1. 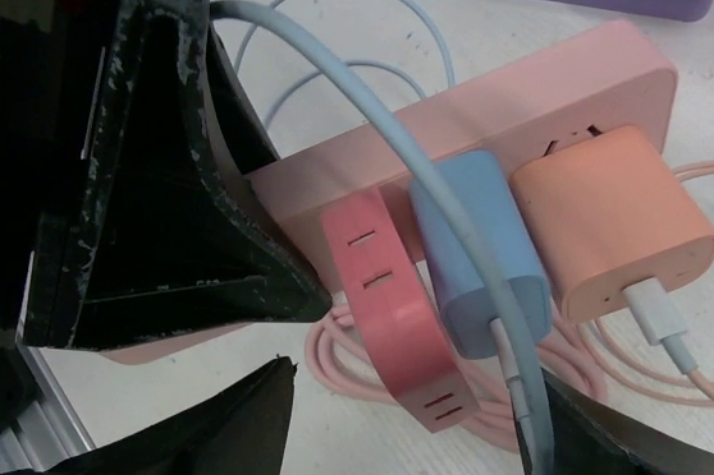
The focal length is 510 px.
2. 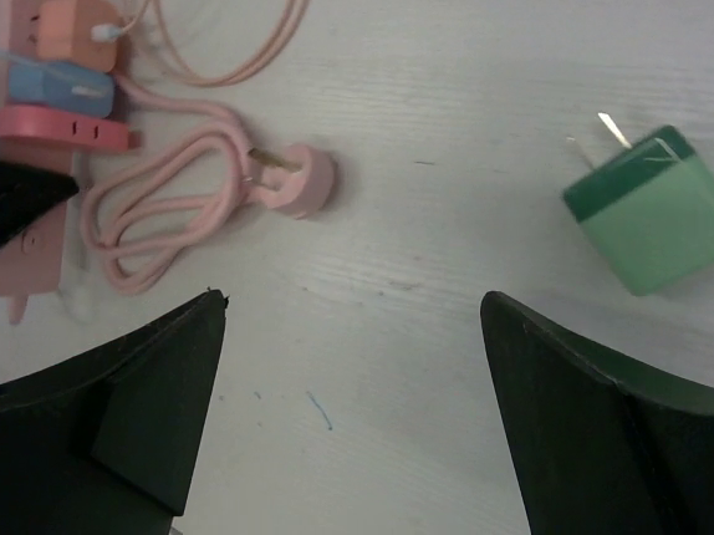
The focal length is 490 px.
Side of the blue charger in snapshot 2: left.
